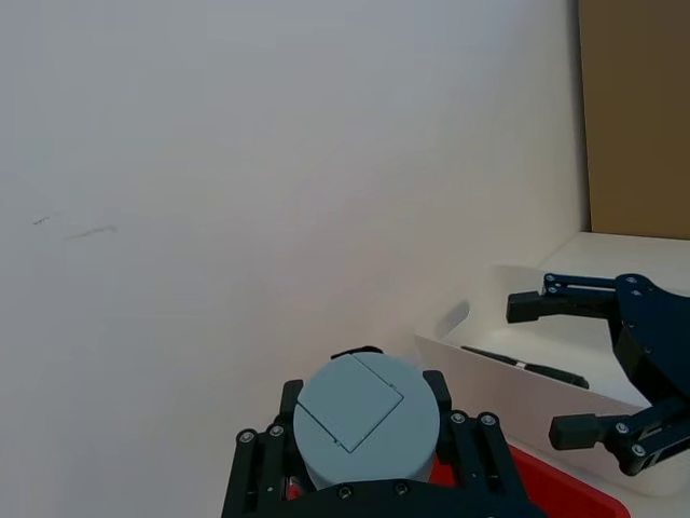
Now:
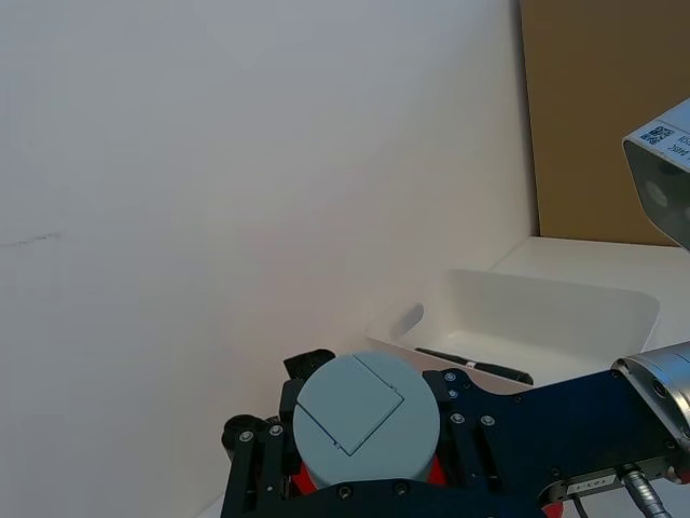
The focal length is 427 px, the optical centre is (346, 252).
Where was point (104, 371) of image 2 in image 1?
[156, 362]
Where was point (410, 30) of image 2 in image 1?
[459, 18]
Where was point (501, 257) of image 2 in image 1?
[549, 253]
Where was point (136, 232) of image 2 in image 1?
[187, 226]
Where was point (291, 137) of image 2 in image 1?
[338, 130]
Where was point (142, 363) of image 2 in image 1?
[192, 355]
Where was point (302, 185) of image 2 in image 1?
[348, 178]
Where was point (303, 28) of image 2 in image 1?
[351, 18]
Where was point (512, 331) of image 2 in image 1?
[564, 331]
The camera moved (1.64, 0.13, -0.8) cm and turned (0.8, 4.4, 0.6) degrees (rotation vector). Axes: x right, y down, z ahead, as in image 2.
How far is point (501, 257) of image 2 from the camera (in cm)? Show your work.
Same point in image 1: (549, 253)
Lens distortion: small
Corrected for the turn = (549, 253) rotated by (-0.8, -4.4, -0.6) degrees = (510, 257)
Parallax in x = 510 - 501 = 9 px, too small to triangulate
Depth ≈ 87.6 cm
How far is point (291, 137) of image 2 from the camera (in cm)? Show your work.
Same point in image 1: (338, 130)
Lens distortion: small
Corrected for the turn = (338, 130) rotated by (-0.8, -4.4, -0.6) degrees = (304, 136)
Parallax in x = 304 - 291 = 13 px
Pixels from centre = 304 - 346 = -42 px
Depth = (focal length · move right - pixels from centre · move ahead) / parallax = (427 · 1.64 - (-42) · (-0.8)) / 13 = (700.28 - 33.6) / 13 = 666.68 / 13 = 51.3 cm
